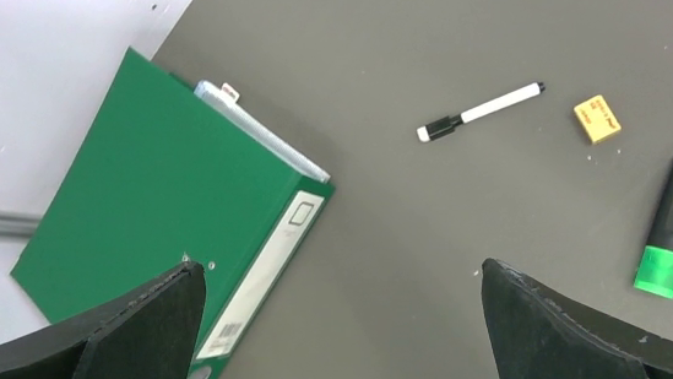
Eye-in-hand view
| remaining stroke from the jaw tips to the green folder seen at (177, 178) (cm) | 24.6 |
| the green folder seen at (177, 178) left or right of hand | left |
